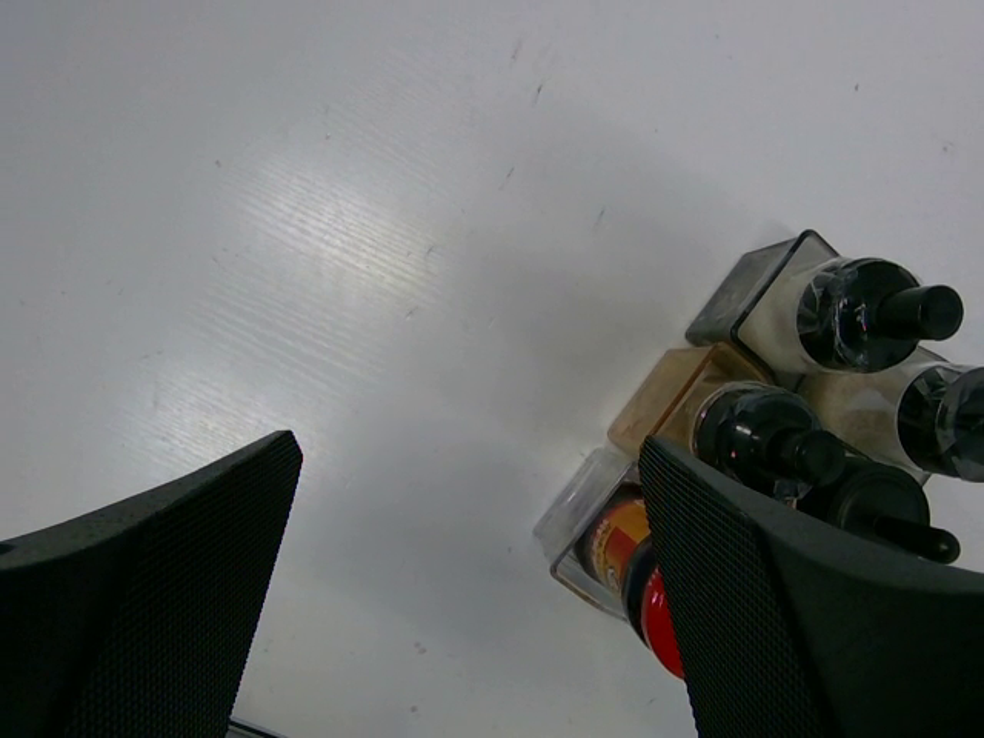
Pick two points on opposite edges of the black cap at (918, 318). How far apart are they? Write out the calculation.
Real size ~ 2.2 cm
Edges: (918, 288), (918, 337)
Size in pixels = 337 - 288 = 49 px
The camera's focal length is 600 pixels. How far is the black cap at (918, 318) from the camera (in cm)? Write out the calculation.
Depth = focal length * real size / size in pixels = 600 * 2.2 / 49 = 26.9 cm
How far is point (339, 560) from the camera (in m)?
0.366
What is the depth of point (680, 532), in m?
0.119
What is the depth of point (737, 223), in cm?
39.3
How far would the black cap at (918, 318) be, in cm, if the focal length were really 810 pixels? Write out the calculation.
Depth = focal length * real size / size in pixels = 810 * 2.2 / 49 = 36.4 cm
